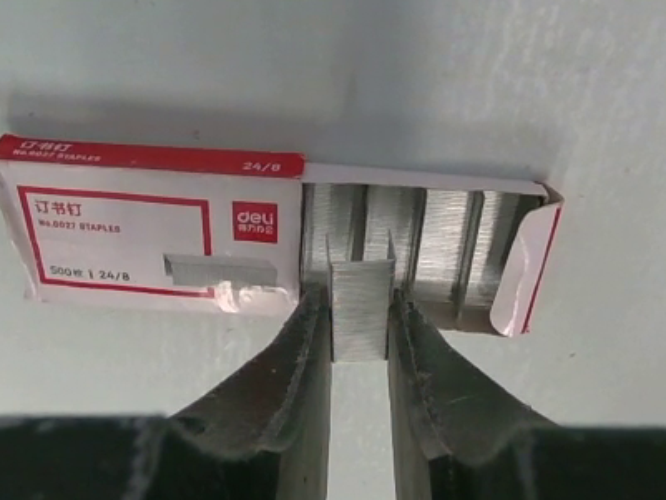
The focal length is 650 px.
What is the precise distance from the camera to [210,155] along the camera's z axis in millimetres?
144

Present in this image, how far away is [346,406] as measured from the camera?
19.3 centimetres

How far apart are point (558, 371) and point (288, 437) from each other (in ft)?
0.416

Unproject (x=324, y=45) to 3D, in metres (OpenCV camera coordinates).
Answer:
(-0.002, -0.042, 0.132)

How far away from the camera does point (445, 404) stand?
0.083 m

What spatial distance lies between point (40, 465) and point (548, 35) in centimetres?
12.2

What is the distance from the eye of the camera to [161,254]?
0.490 ft

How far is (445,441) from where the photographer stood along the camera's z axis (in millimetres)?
68

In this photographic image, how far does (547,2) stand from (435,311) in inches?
2.96

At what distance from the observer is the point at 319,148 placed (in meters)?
0.145

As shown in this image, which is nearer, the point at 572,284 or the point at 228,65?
the point at 228,65

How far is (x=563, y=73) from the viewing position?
5.14 inches

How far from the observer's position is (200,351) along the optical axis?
0.183 metres

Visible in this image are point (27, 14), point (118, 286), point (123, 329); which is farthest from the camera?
point (123, 329)

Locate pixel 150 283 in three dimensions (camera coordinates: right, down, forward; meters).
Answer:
(-0.043, 0.008, 0.154)

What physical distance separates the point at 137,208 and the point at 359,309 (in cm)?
5.3

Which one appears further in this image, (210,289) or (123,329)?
(123,329)

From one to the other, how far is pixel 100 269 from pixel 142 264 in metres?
0.010

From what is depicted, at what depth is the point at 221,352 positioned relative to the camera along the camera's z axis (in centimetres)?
18.3

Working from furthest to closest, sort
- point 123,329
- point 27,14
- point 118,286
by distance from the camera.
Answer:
point 123,329, point 118,286, point 27,14

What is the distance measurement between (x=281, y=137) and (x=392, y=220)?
31 mm

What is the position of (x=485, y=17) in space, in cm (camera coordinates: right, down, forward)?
(3.0, -4.6, 12.6)
